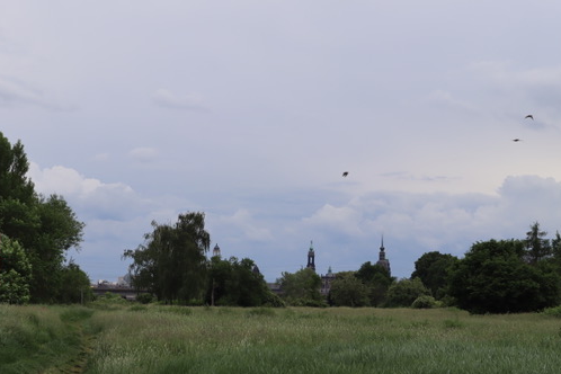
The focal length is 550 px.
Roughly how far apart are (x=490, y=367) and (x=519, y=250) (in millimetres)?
51606

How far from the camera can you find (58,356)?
18297 millimetres

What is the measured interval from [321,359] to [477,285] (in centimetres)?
4311

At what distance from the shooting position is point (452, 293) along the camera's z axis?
52811 millimetres

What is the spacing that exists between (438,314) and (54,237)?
40.8 meters

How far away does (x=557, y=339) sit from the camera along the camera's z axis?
1755cm

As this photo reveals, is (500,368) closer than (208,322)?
Yes

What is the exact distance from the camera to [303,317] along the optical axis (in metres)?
41.6

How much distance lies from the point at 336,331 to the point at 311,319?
15.3 metres

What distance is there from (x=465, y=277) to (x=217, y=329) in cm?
3581

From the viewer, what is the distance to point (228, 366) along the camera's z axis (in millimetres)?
10265

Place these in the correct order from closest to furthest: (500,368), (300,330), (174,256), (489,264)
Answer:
(500,368) → (300,330) → (489,264) → (174,256)

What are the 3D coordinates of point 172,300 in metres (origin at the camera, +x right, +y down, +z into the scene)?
(-14.44, 15.19, 73.22)

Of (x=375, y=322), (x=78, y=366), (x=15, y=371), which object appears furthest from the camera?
(x=375, y=322)

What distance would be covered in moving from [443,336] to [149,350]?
11.1 m

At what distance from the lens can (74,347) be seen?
21.9 metres

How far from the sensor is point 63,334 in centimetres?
2522

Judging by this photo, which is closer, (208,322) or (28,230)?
(208,322)

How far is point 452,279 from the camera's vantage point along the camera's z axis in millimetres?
52630

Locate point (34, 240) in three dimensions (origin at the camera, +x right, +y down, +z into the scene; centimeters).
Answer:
(-2529, 550, 5549)

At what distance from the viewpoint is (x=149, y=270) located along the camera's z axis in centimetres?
7685

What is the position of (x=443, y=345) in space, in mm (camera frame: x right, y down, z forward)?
(4163, 4066, 14359)

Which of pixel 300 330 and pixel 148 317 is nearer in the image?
pixel 300 330
